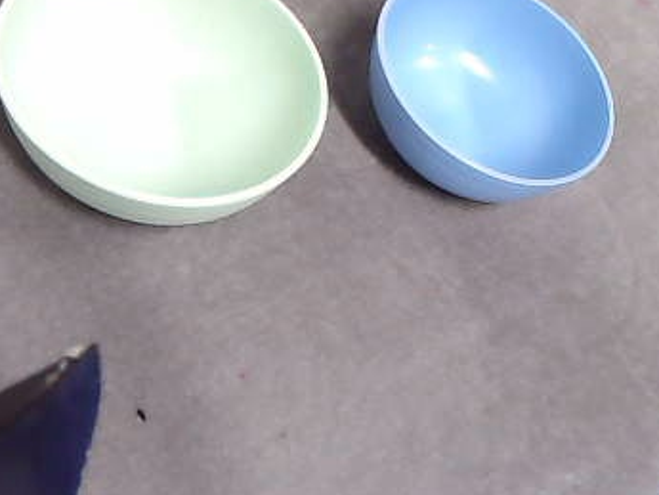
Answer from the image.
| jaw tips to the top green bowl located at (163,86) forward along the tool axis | 30.3 centimetres. |
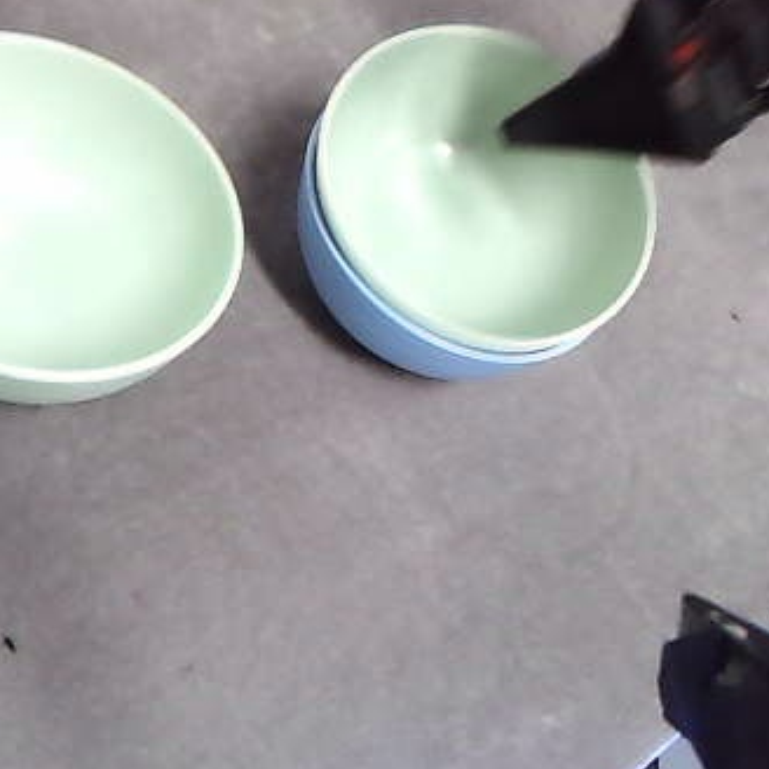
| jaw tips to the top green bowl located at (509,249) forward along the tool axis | 35.3 centimetres. |
